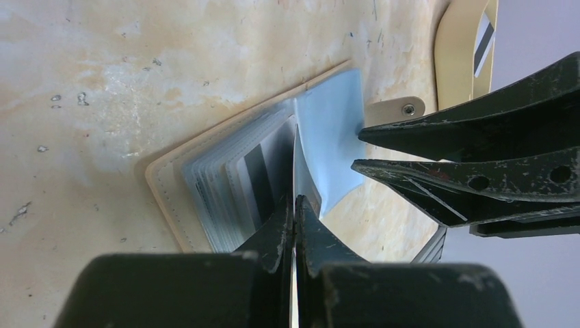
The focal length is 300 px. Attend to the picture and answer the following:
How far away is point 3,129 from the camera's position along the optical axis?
0.082m

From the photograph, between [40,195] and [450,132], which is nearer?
[40,195]

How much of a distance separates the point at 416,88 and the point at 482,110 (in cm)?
17.0

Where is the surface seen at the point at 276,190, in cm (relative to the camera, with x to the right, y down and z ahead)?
(-0.9, 1.3, 14.2)

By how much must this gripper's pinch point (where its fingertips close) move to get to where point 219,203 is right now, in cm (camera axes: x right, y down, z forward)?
(-3.2, -0.2, -2.2)

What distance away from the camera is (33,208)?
90mm

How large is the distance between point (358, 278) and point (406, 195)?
18.4 cm

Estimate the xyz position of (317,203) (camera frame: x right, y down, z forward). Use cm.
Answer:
(1.5, 2.6, 19.3)

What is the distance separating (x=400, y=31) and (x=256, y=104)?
18.3 cm

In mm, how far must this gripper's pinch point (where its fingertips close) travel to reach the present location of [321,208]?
59

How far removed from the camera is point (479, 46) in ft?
1.123

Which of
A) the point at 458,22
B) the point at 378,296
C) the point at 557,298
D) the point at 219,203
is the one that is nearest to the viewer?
the point at 378,296

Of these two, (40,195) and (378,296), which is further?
(40,195)

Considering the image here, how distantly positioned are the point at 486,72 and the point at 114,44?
467 mm

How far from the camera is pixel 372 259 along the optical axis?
33.3cm

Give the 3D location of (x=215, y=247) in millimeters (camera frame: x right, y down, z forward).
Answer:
(-39, 40, 143)

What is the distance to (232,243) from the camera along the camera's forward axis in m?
0.140

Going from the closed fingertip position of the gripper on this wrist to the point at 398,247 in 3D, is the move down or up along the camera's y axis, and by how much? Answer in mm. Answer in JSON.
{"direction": "down", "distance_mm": 95}

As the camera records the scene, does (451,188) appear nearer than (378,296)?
No

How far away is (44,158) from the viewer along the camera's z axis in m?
0.090

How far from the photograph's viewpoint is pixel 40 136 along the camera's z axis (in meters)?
0.088

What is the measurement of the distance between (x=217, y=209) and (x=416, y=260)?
469 mm

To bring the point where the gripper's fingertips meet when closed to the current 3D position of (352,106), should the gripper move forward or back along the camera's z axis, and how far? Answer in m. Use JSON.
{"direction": "forward", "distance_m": 0.057}

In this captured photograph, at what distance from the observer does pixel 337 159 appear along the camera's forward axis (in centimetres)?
20.8

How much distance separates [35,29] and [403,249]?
0.440 m

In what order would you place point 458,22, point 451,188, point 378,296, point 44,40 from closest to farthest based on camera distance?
point 378,296 → point 44,40 → point 451,188 → point 458,22

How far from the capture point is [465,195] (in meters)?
0.177
